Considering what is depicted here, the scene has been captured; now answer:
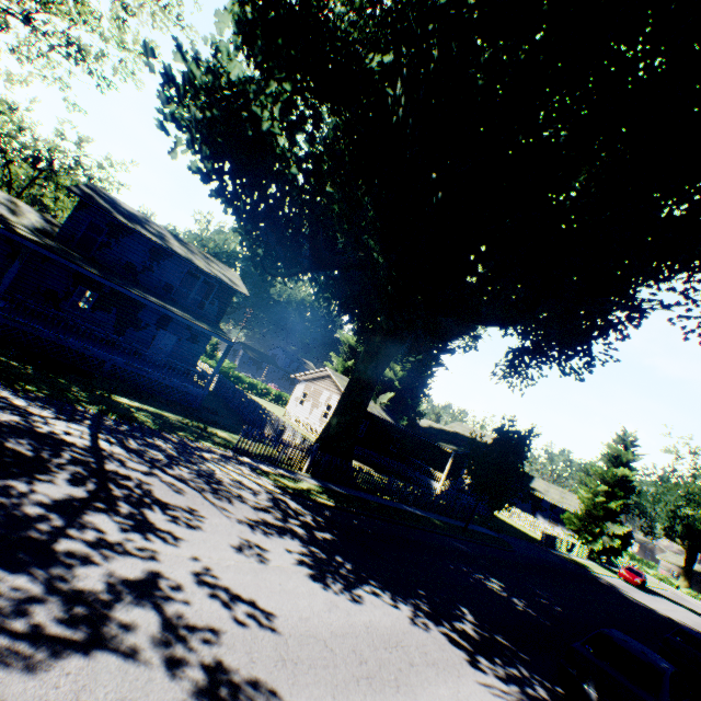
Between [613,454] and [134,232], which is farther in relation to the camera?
[613,454]

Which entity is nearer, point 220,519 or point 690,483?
point 220,519

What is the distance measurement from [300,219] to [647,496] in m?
90.1

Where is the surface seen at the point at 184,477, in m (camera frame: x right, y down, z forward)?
(-4.87, 3.71, 10.28)

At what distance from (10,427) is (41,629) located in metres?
6.33

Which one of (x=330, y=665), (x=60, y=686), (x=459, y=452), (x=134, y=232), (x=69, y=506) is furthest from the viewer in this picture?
(x=459, y=452)

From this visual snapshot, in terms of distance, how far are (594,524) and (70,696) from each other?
5186cm

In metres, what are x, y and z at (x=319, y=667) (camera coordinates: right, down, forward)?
(-0.49, 5.00, 5.53)

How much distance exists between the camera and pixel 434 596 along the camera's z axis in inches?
406

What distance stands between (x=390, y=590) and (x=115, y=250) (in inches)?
918

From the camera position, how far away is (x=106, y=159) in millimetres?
49344

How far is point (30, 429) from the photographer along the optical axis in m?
8.71

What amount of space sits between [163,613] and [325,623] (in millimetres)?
3047

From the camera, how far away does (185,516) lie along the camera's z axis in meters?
8.15

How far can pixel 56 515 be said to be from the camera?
616 centimetres

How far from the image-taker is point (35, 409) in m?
9.95

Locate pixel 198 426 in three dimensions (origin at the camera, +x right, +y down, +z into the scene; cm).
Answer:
(-734, 368, 1695)

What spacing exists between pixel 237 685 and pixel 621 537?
50150 mm

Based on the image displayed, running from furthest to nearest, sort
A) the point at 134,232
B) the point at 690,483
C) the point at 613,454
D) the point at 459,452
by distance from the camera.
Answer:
the point at 690,483, the point at 613,454, the point at 459,452, the point at 134,232

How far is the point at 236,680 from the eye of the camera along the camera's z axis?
4.63 m

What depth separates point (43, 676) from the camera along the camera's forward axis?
3.66 m

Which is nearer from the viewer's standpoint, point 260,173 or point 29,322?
point 260,173

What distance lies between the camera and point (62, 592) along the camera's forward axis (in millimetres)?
4742
